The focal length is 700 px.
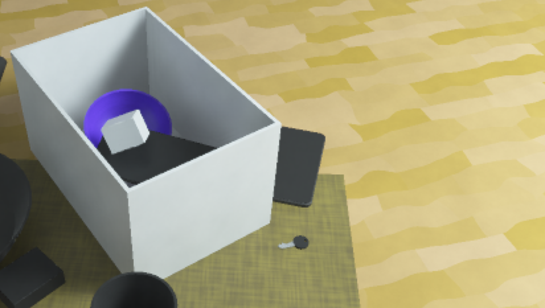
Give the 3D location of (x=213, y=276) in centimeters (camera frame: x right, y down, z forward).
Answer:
(-7.1, 14.9, 84.6)

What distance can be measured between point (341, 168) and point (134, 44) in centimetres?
34.4

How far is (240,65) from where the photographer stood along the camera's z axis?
1.172 meters

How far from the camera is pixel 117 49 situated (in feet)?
3.188

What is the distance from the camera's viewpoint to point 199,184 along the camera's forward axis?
0.772m

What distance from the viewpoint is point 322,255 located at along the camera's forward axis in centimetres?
88.5

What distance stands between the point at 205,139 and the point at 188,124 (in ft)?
0.143

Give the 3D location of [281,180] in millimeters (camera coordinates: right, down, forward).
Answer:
(11, 36, 966)

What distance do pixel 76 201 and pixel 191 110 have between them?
0.202 m

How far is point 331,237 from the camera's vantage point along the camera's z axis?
90.9cm

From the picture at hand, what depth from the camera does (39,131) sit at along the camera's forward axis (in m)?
0.903

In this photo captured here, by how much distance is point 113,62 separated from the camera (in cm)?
98.1

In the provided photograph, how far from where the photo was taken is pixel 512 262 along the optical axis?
0.904m

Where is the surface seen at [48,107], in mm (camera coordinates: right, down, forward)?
(-268, -55, 823)

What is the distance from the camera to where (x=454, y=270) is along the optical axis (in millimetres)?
887
